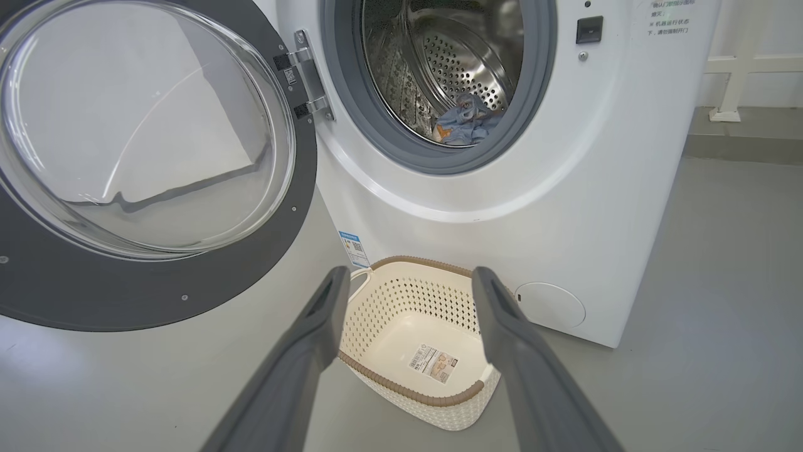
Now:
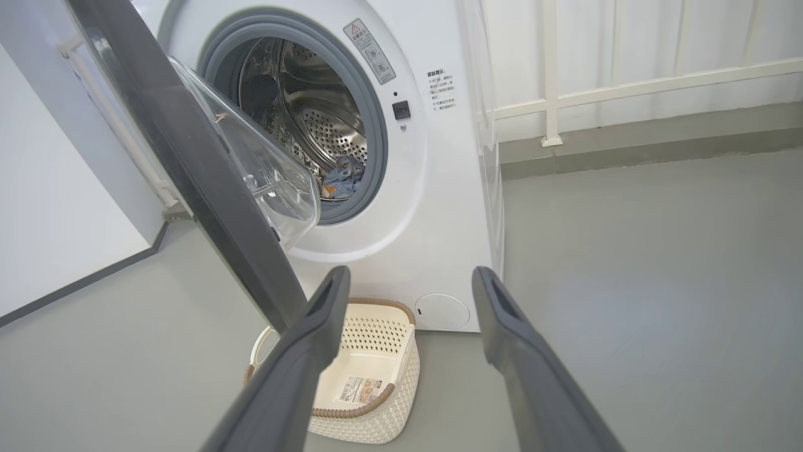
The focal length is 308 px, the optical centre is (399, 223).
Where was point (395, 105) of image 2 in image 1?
[582, 22]
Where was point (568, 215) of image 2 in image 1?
[731, 217]
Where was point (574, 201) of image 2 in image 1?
[741, 201]
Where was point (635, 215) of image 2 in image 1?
out of view
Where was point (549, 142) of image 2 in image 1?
[722, 116]
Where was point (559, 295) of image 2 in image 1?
[706, 320]
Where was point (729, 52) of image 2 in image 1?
out of view
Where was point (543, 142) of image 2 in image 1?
[713, 114]
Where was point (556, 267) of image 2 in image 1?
[706, 282]
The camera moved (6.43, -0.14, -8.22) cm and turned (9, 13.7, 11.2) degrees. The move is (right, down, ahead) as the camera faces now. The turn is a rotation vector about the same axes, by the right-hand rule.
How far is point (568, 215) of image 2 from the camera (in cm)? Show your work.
Same point in image 1: (731, 217)
Lens distortion: too large to triangulate
Depth by eye ≈ 88.6 cm
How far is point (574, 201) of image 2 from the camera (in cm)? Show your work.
Same point in image 1: (741, 201)
Lens distortion: too large to triangulate
Depth by eye ≈ 94.5 cm
